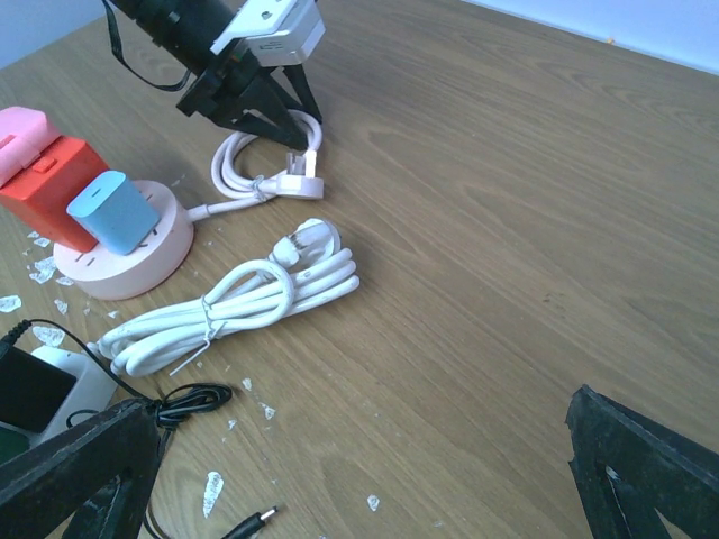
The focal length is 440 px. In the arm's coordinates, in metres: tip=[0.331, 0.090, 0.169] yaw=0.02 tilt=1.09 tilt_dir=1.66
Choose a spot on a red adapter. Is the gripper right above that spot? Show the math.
Red adapter: at (48, 165)
Going straight down, the gripper lands at: (408, 515)
Error right in the image ≈ -0.210 m
Error up in the image ≈ 0.191 m
Image right, in the arm's axes = (cos(yaw), sin(yaw)) = (cos(0.02), sin(0.02)) = (1.000, 0.020)
Image up, in the arm's axes = (-sin(yaw), cos(yaw)) = (-0.020, 1.000)
Move = error right * image right + error up * image up = -0.210 * (1.000, 0.020) + 0.191 * (-0.020, 1.000) = (-0.214, 0.187) m
Target = tip + move = (0.331, 0.090) + (-0.214, 0.187) = (0.117, 0.277) m
Distance to move = sqrt((-0.214)^2 + 0.187^2) = 0.284 m
Lined up (within 0.02 m)? 0.284 >= 0.02, so no
